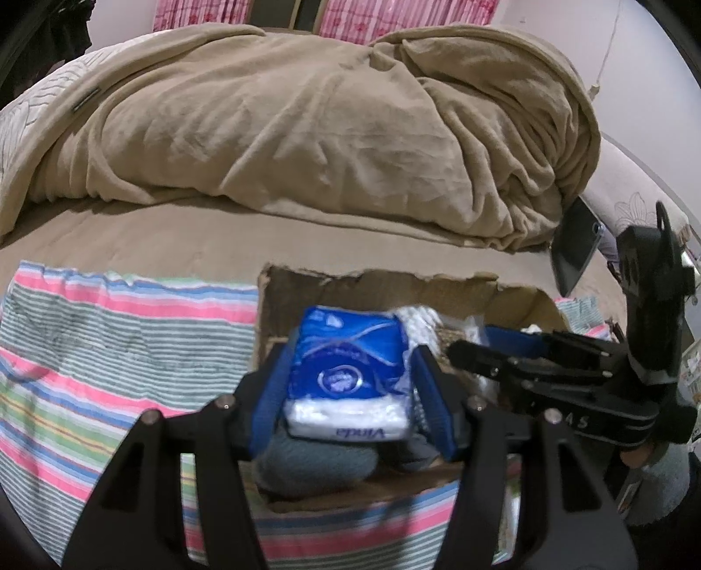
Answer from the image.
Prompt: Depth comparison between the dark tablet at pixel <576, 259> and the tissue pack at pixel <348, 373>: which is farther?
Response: The dark tablet.

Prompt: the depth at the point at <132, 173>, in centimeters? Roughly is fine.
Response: 23 cm.

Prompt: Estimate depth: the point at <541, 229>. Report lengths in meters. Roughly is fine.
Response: 0.43 m.

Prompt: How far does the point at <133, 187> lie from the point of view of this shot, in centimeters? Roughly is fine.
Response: 24 cm.

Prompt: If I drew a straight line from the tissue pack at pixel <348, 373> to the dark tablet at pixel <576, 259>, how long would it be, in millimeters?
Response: 534 mm.

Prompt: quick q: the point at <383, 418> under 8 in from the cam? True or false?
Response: True.

